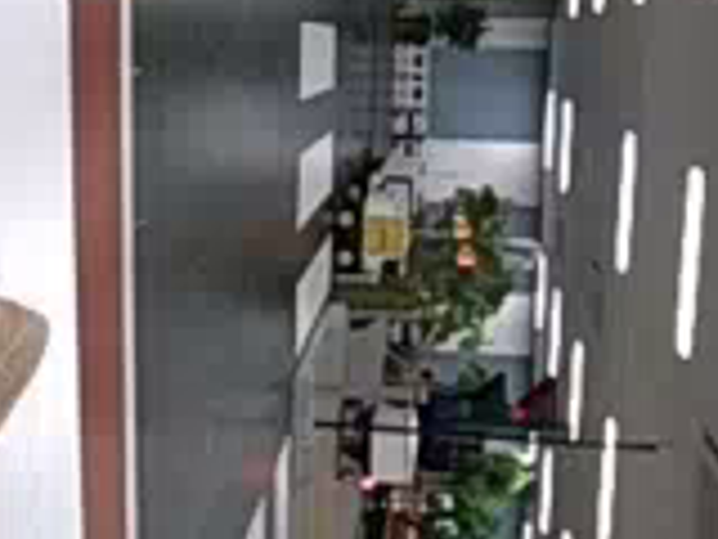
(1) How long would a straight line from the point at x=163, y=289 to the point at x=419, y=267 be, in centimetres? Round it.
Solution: 407 centimeters
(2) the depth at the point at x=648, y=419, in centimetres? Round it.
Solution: 724 centimeters
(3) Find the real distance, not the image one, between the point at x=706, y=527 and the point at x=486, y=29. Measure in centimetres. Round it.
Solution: 377 centimeters
